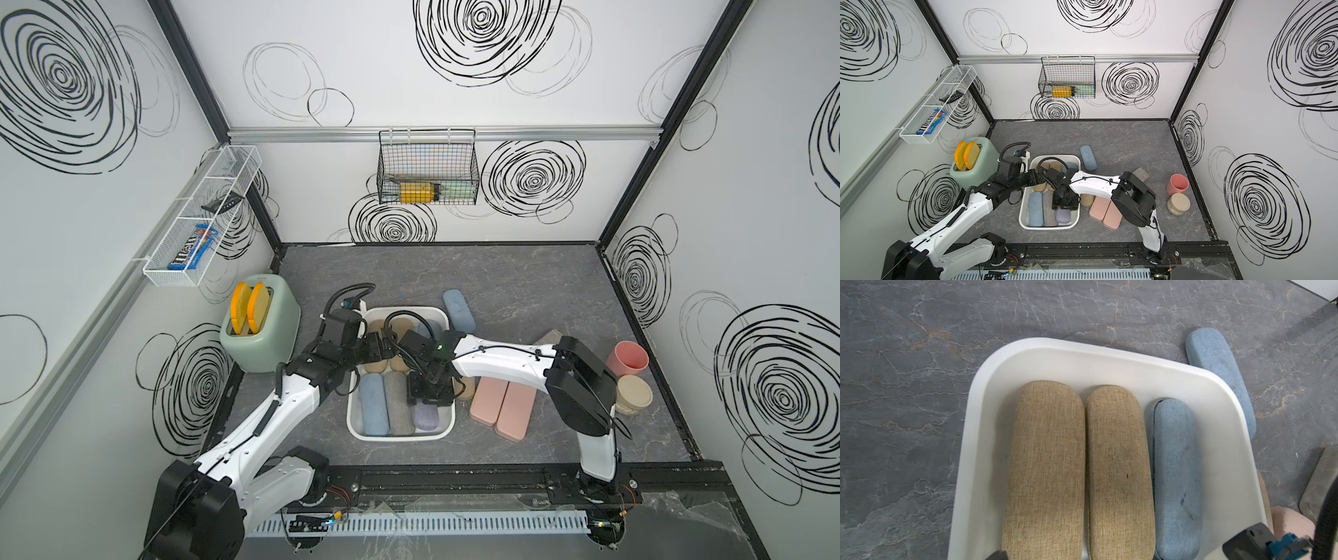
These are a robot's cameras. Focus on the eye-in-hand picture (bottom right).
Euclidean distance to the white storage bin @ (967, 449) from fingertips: 10.7 cm
